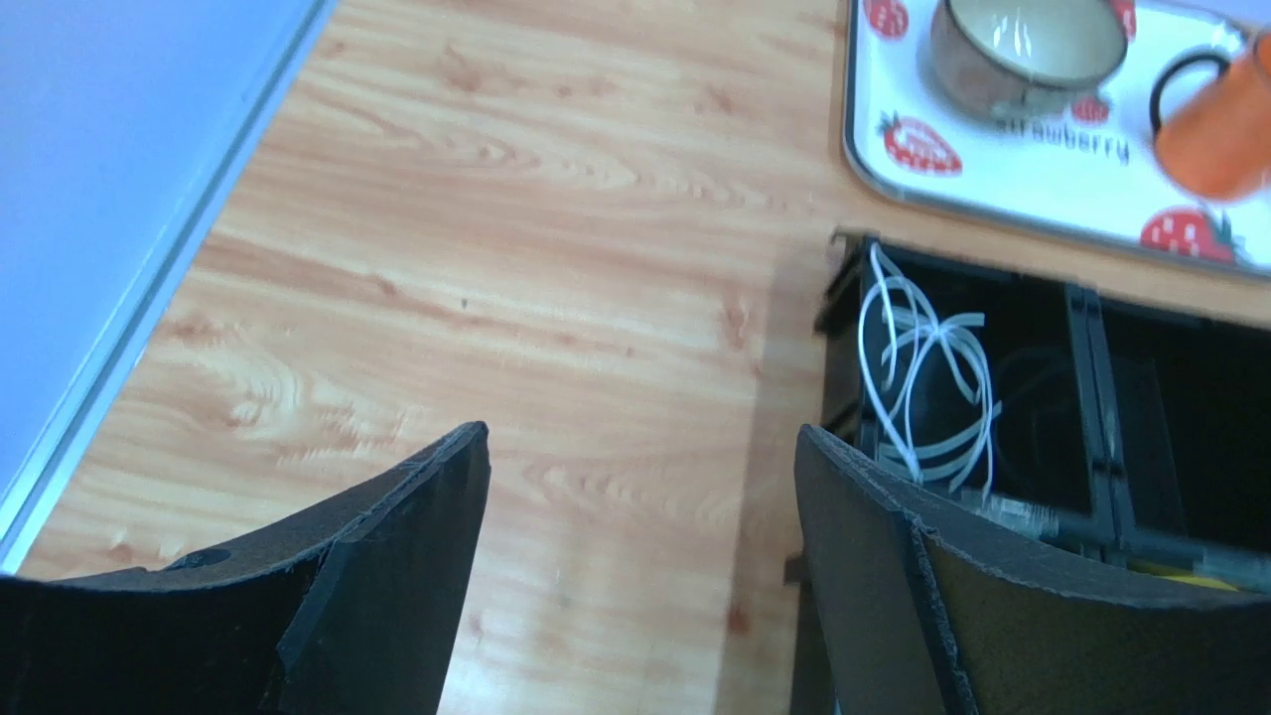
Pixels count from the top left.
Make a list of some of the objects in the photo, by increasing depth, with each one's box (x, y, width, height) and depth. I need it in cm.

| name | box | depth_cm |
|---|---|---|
| white cable | [858, 243, 143, 256] | 37.9 |
| black plastic organizer | [815, 231, 456, 360] | 39.3 |
| orange mug | [1150, 33, 121, 169] | 45.0 |
| white strawberry tray | [844, 0, 427, 275] | 47.9 |

